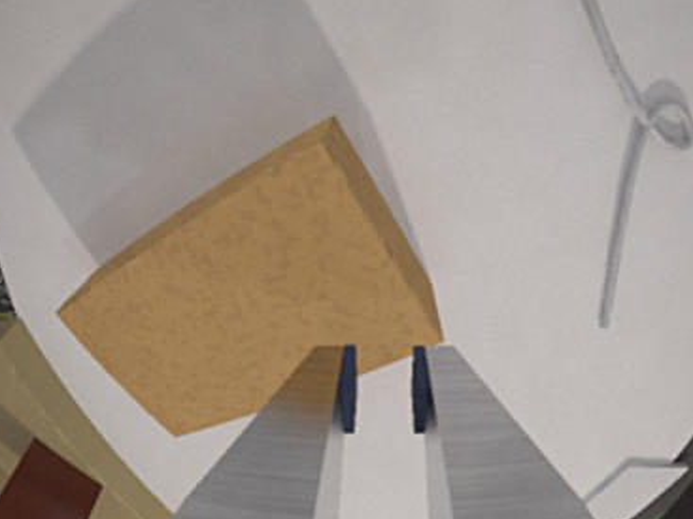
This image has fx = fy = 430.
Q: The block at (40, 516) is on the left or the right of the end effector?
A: That's left.
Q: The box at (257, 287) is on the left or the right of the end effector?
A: That's left.
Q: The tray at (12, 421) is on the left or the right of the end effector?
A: That's left.
